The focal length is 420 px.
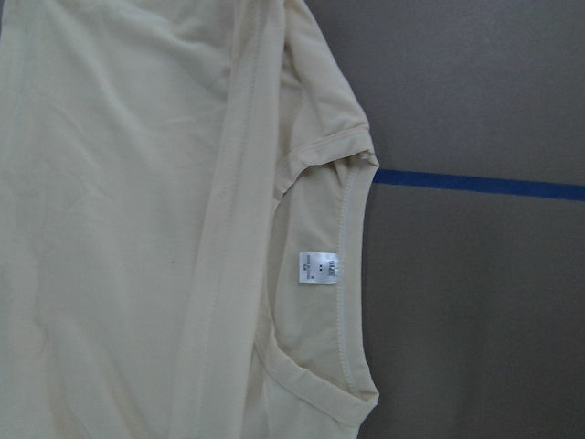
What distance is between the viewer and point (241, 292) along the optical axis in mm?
287

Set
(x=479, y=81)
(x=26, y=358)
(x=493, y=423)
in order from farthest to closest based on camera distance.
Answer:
(x=26, y=358) → (x=479, y=81) → (x=493, y=423)

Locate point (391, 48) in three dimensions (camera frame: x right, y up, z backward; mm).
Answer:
(69, 119, -297)

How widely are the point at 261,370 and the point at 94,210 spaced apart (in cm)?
16.8

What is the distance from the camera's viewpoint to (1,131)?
13.21 inches

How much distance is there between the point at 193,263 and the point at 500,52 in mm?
255

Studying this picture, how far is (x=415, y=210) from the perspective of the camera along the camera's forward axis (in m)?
0.28

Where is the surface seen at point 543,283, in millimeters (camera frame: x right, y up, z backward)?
(157, -41, -265)

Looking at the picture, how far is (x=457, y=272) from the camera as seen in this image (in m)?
0.27

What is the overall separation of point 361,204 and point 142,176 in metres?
0.16

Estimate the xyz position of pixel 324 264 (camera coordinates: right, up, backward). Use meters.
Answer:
(0.021, -0.031, -0.285)

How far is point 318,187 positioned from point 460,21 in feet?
0.49

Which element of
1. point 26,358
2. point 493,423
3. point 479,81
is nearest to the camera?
point 493,423

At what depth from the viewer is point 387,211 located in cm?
28.5

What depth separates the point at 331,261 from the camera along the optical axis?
0.933 ft

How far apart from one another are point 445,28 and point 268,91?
5.13 inches

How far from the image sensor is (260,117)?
0.994ft

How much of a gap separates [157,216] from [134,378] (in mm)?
114

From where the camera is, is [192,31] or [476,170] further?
[192,31]

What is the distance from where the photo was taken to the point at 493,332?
26.6 centimetres

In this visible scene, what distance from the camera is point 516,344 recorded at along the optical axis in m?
0.26

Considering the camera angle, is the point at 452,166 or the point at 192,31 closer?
the point at 452,166
